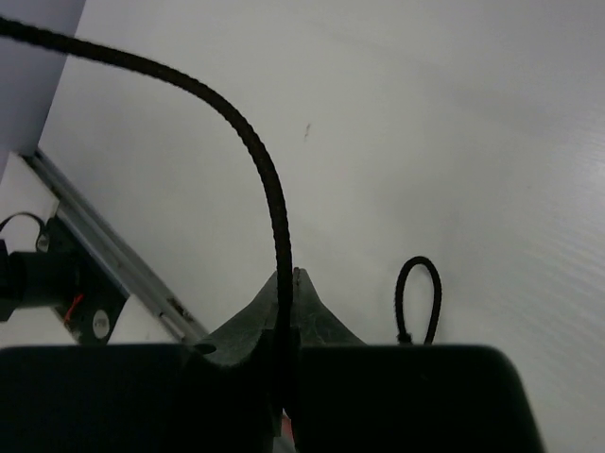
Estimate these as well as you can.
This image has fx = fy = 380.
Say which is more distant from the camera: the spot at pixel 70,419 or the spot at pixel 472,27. The spot at pixel 472,27
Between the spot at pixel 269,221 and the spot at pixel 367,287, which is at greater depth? The spot at pixel 269,221
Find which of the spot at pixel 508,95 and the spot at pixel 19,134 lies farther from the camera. The spot at pixel 19,134
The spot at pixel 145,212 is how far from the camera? About 14.9 in
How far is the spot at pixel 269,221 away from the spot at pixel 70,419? About 10.2 in
